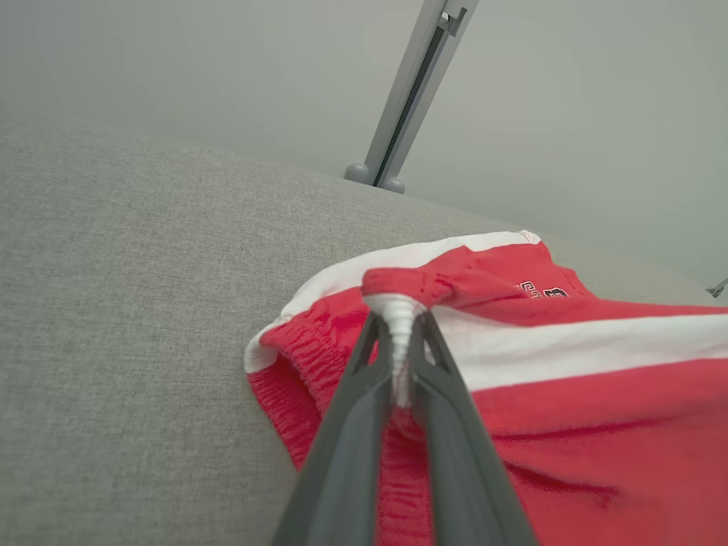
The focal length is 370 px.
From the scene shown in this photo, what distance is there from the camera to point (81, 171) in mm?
238

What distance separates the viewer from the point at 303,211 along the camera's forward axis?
0.913 ft

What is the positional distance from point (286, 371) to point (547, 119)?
2.105 ft

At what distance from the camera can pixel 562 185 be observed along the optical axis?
2.300 feet

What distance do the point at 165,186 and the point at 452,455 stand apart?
251 millimetres

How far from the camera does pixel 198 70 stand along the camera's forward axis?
21.67 inches

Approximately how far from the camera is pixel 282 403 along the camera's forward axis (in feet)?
0.512

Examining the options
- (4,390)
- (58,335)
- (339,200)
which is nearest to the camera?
(4,390)

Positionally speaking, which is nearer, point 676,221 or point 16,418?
point 16,418

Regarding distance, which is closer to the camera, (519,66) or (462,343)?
(462,343)

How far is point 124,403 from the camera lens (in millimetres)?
144

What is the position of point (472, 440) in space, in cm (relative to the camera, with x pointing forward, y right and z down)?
(6.1, 1.8, 2.9)

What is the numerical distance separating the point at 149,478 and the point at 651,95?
0.814 meters

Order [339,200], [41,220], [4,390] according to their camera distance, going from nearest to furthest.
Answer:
[4,390] < [41,220] < [339,200]

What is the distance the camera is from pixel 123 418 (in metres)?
0.140

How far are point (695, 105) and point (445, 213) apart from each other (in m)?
0.613

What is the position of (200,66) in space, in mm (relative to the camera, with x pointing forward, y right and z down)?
(547, -222, -284)

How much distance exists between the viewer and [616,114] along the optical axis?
60.6 centimetres

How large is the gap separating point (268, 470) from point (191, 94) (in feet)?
1.913

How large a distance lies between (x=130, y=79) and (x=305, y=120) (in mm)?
238

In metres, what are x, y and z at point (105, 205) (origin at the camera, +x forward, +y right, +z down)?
(0.220, -0.140, -0.037)

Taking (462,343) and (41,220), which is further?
(41,220)

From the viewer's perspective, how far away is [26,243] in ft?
0.607
